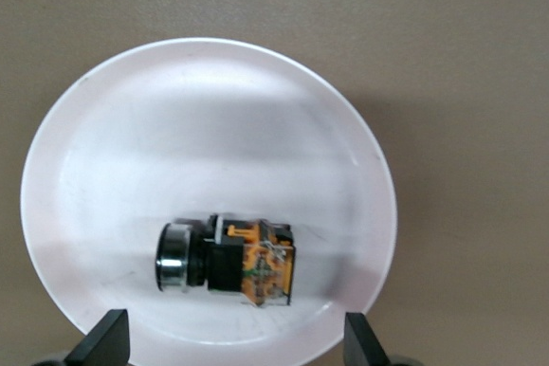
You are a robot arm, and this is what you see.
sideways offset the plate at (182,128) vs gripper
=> Left: 0.030 m.
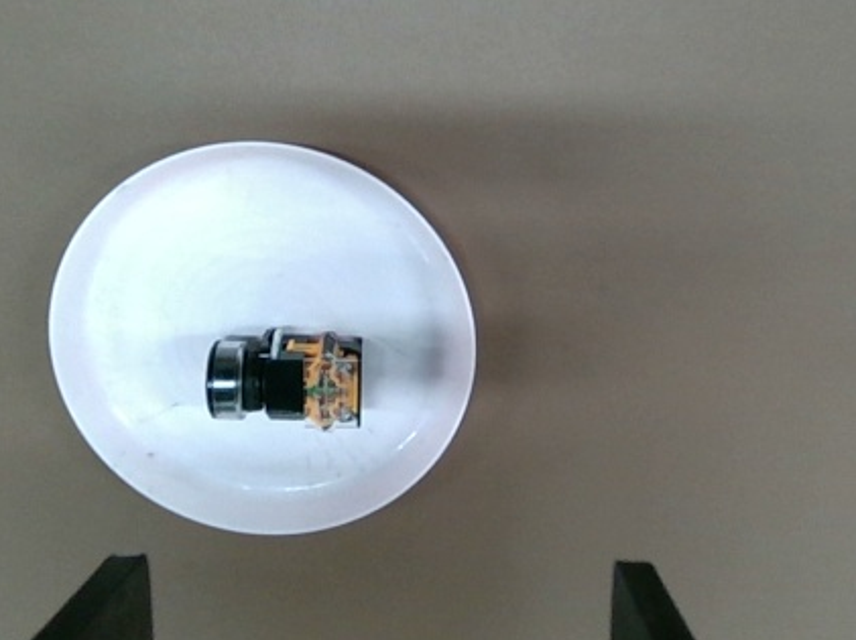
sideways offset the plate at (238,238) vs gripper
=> Left: 0.075 m.
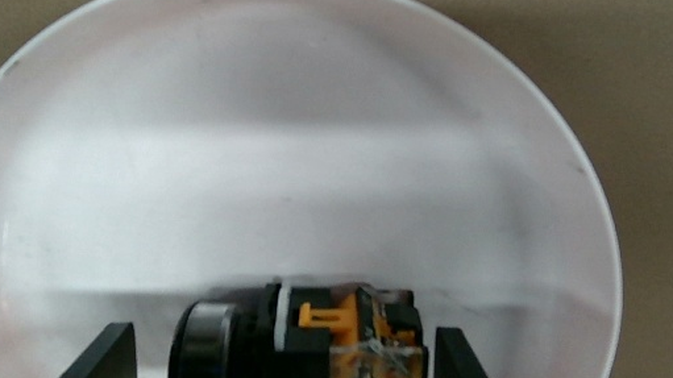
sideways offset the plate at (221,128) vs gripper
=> Left: 0.017 m.
